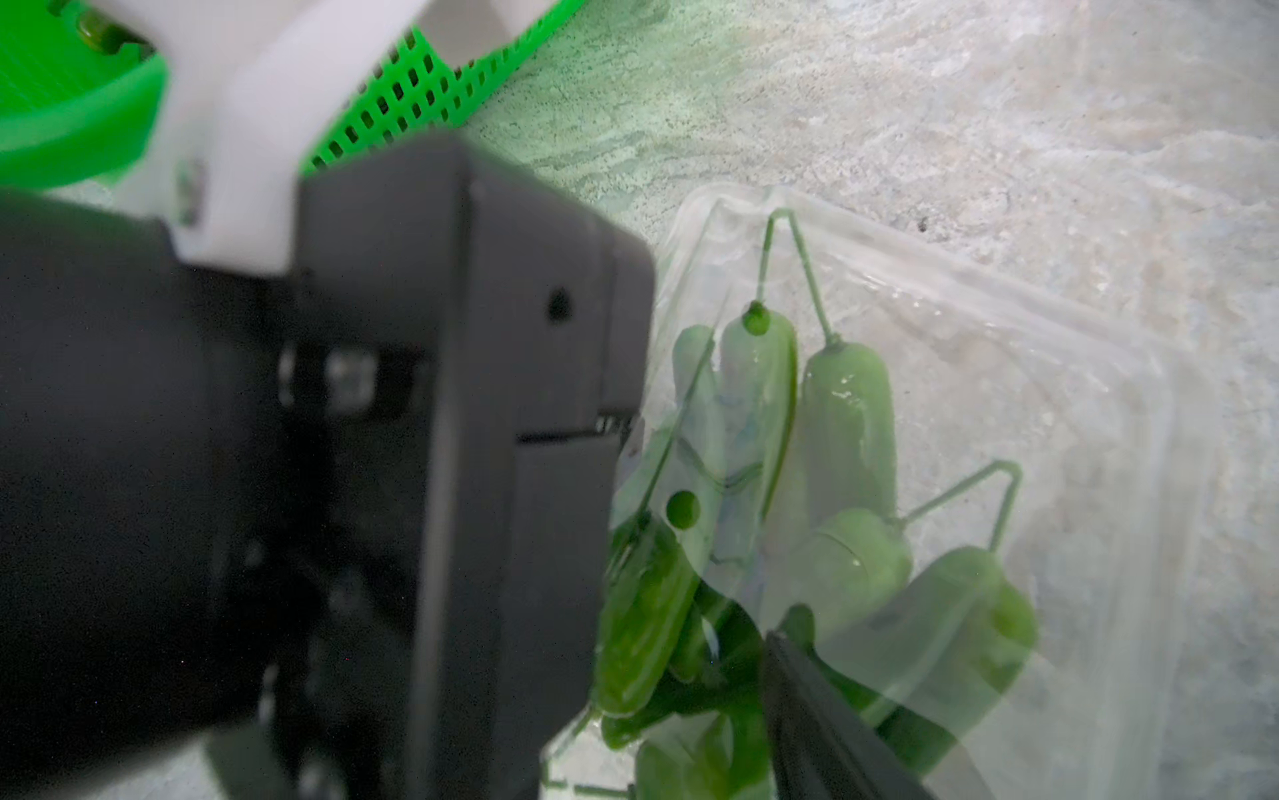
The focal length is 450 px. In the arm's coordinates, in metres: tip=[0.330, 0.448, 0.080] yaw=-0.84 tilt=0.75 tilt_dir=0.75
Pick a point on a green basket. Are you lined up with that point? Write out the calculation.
Green basket: at (95, 143)
Spot straight below the gripper: (618, 612)
Gap right in the picture ≈ -0.109 m
Gap up in the picture ≈ 0.097 m
Picture right, in the arm's axes = (cos(yaw), sin(yaw)) = (cos(-0.84), sin(-0.84)) = (0.667, -0.745)
Picture up, in the arm's axes = (-sin(yaw), cos(yaw)) = (0.745, 0.667)
Move = gap right * picture right + gap up * picture up = -0.109 * (0.667, -0.745) + 0.097 * (0.745, 0.667) = (0.000, 0.146) m
New position = tip + move = (0.330, 0.448) + (0.000, 0.146) = (0.330, 0.594) m
Length of the move = sqrt(0.000^2 + 0.146^2) = 0.146 m
Lined up (within 0.02 m)? 0.146 >= 0.02, so no
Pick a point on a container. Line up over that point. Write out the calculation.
Container: at (1023, 381)
Spot straight below the gripper: (618, 612)
Gap right in the picture ≈ 0.157 m
Gap up in the picture ≈ 0.078 m
Picture right, in the arm's axes = (cos(yaw), sin(yaw)) = (cos(-0.84), sin(-0.84)) = (0.667, -0.745)
Picture up, in the arm's axes = (-sin(yaw), cos(yaw)) = (0.745, 0.667)
Move = gap right * picture right + gap up * picture up = 0.157 * (0.667, -0.745) + 0.078 * (0.745, 0.667) = (0.163, -0.065) m
New position = tip + move = (0.330, 0.448) + (0.163, -0.065) = (0.493, 0.383) m
Length of the move = sqrt(0.163^2 + (-0.065)^2) = 0.175 m
Lined up before moving (within 0.02 m)? 0.175 >= 0.02, so no
